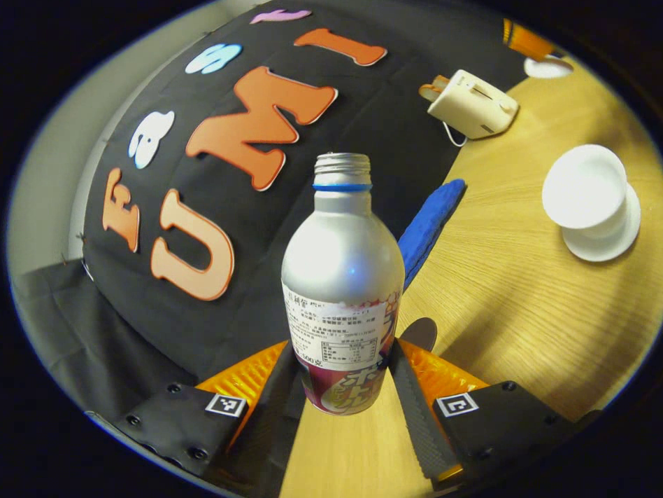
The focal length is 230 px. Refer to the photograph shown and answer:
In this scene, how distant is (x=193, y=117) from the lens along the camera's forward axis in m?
0.391

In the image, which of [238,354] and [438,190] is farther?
[238,354]

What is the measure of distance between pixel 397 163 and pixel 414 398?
1.586ft

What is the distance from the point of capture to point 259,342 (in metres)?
0.516

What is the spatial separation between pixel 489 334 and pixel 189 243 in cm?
58.0

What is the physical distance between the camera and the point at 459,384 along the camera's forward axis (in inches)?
2.82

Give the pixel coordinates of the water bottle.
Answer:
(342,276)

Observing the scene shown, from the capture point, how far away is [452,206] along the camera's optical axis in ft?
1.075

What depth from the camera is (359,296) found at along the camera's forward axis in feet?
0.268

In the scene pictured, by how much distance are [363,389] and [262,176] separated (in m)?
0.440

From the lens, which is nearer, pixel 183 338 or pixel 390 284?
pixel 390 284

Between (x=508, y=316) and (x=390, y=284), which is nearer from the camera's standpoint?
(x=390, y=284)

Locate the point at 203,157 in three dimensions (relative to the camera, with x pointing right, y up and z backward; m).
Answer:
(-0.295, 0.236, -0.411)

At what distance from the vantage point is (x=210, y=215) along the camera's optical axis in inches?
17.46

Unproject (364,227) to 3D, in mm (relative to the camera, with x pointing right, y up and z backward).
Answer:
(13, 9, -86)

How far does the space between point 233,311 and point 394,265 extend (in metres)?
0.514

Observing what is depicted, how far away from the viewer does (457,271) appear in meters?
0.237

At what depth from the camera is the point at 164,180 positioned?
432mm
